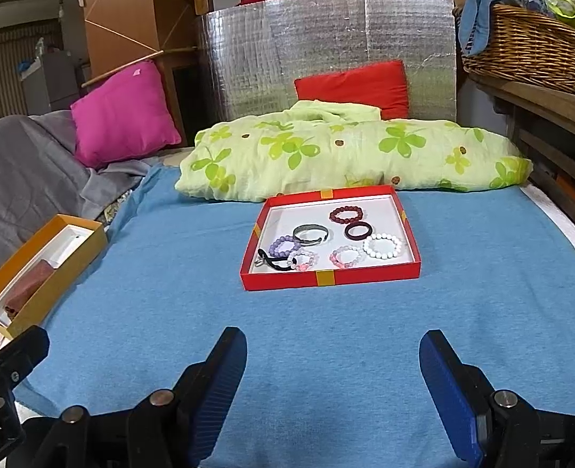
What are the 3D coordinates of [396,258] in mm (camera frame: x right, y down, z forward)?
(169, 38, 492)

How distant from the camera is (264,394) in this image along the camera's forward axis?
1.158ft

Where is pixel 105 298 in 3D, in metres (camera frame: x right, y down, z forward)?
(-0.354, 0.117, 0.553)

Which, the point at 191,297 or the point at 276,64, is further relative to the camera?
the point at 276,64

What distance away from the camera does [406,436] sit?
0.947ft

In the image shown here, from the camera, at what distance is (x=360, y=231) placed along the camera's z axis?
22.47 inches

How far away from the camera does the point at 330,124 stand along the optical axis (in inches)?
31.29

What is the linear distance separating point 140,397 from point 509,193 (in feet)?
2.670

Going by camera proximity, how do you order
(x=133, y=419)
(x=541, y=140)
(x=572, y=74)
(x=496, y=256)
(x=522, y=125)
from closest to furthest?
(x=133, y=419), (x=496, y=256), (x=572, y=74), (x=541, y=140), (x=522, y=125)

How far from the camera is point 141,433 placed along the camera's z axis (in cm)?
6.4

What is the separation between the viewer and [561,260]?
16.06 inches

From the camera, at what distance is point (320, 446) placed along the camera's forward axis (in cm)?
30.6

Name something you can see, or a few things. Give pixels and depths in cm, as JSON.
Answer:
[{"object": "red tray", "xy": [330, 278], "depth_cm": 46.3}]

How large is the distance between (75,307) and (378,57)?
1.229m

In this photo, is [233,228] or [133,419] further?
[233,228]

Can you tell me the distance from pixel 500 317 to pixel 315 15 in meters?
1.170

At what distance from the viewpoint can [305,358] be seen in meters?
0.376

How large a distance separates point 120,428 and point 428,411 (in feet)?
1.089
